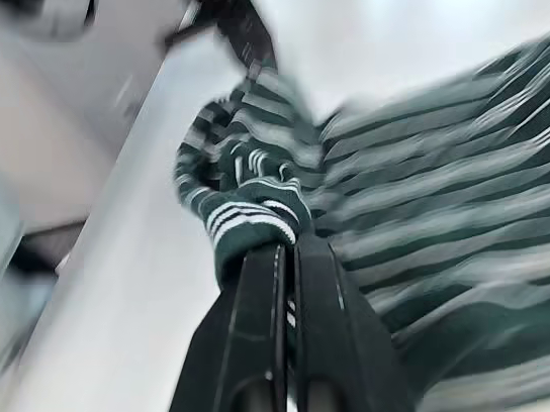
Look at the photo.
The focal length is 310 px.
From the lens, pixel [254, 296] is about 6cm away.
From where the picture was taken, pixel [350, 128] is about 27cm away.
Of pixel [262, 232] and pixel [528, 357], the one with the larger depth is pixel [528, 357].
